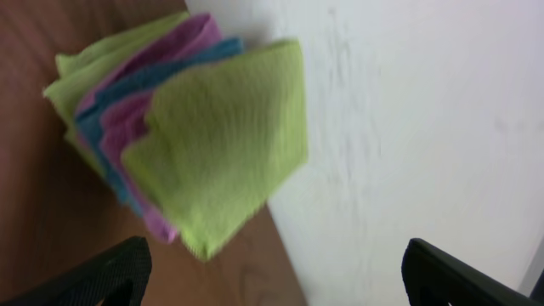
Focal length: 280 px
Straight-line distance, the plain white wall at (424, 127) to the point at (319, 263): 38 cm.
Depth comparison of the point at (94, 287) and the plain white wall at (424, 127): the farther is the plain white wall at (424, 127).
From the viewpoint of this photo, the point at (103, 31) is 23 cm away.
The camera is separated from the point at (319, 263) by 57 cm.
In this image, the depth of the point at (48, 126) is roughly 21 cm.
The point at (108, 186) appears at a camera distance of 25 cm.
